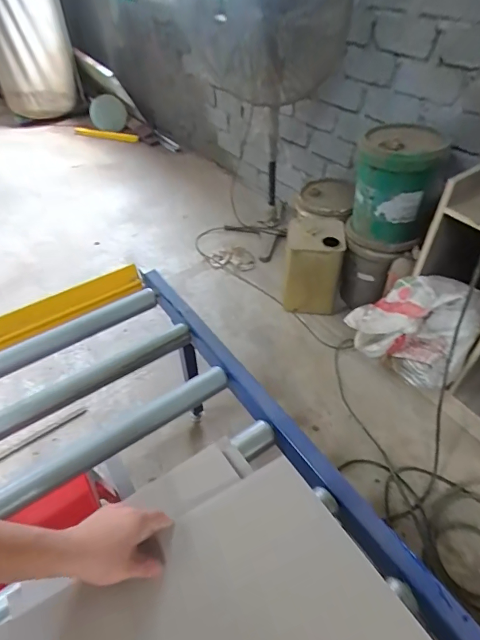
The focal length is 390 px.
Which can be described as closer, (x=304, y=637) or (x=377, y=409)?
(x=304, y=637)

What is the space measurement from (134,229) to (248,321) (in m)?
0.964

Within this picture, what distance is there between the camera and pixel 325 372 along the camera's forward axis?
160.7 cm

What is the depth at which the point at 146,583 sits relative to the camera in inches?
17.69

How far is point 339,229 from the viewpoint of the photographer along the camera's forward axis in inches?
67.22

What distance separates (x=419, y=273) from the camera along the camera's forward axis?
4.262ft

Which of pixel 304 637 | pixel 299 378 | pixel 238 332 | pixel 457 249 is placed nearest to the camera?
pixel 304 637

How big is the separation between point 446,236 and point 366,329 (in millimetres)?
399

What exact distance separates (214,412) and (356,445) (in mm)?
538

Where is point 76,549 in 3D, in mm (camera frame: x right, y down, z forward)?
(-165, 232, 399)

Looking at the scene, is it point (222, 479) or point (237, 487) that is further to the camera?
point (222, 479)

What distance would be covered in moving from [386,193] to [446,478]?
1030 mm

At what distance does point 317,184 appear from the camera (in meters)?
1.932

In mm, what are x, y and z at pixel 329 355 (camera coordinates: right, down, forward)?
(377, 148, 1655)

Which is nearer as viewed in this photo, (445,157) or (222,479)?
(222,479)

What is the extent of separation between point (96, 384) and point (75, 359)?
2.845 ft

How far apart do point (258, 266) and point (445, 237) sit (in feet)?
3.553

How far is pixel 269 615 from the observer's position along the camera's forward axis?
0.440 meters

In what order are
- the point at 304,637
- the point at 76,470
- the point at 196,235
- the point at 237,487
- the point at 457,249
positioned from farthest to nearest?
the point at 196,235, the point at 457,249, the point at 76,470, the point at 237,487, the point at 304,637

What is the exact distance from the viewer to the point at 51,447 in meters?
1.411

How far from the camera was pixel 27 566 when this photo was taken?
37.5cm

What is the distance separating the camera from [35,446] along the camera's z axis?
1.400 meters

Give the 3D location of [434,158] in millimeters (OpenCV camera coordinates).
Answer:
(675, -558, 1367)
